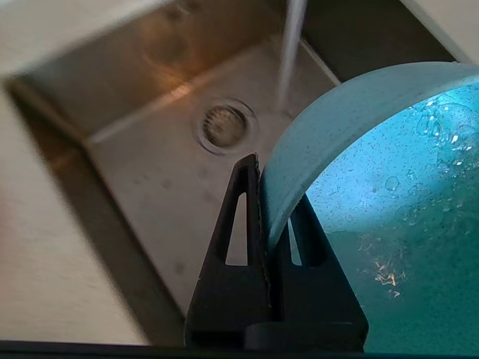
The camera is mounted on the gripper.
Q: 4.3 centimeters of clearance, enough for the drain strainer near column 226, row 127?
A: no
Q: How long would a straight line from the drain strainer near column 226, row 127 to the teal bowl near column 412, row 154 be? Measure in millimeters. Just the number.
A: 484
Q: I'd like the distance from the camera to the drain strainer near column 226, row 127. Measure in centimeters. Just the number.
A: 60.8
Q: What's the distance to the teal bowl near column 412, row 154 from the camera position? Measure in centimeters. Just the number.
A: 14.1
